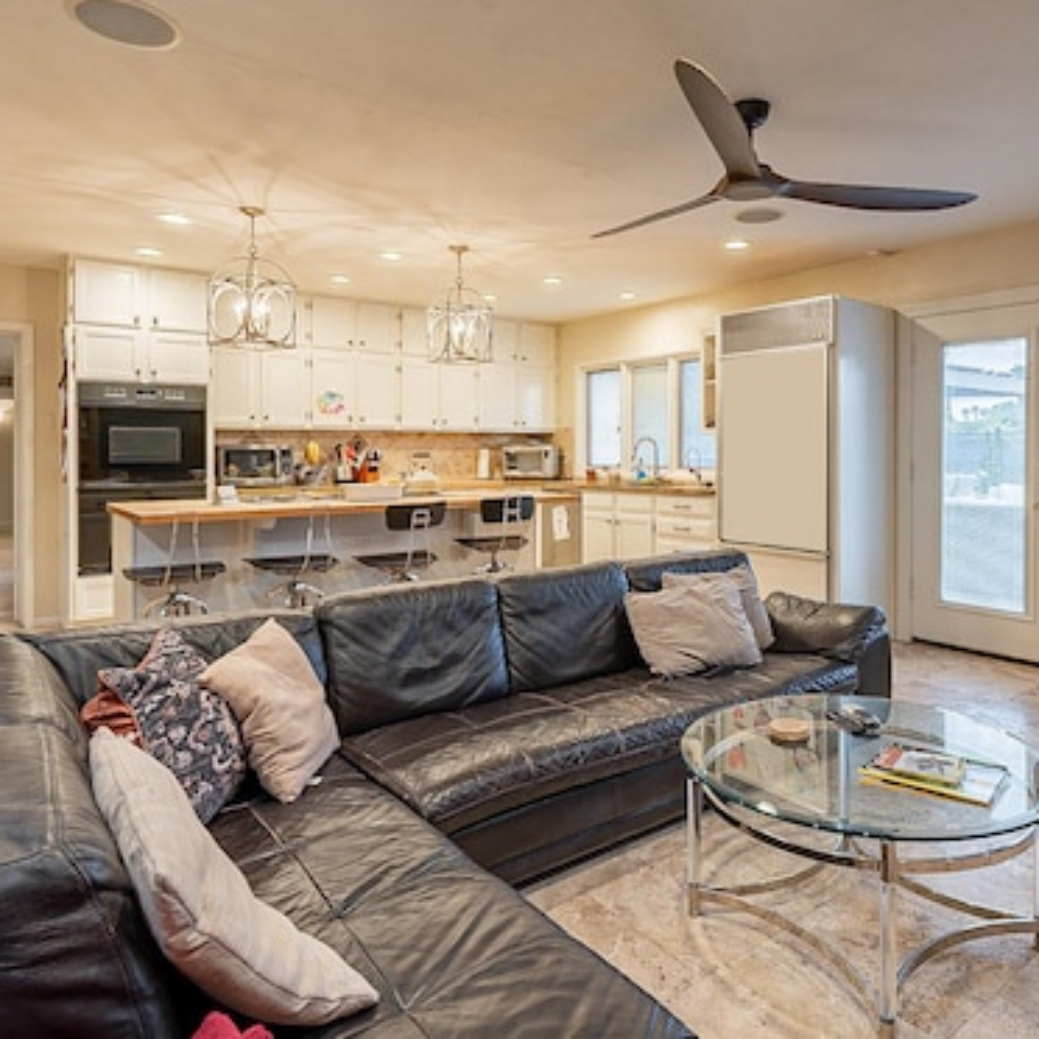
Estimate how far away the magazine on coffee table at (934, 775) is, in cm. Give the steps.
Edge pixels: (871, 759), (1004, 789)
Actual size ≈ 34.6 cm
Apparent size = √((1004 - 871)² + (789 - 759)²) = 136 px
Focal length ≈ 800 px
Distance from the camera = focal length × actual size / apparent size = 800 × 34.6 / 136 = 203.5 cm
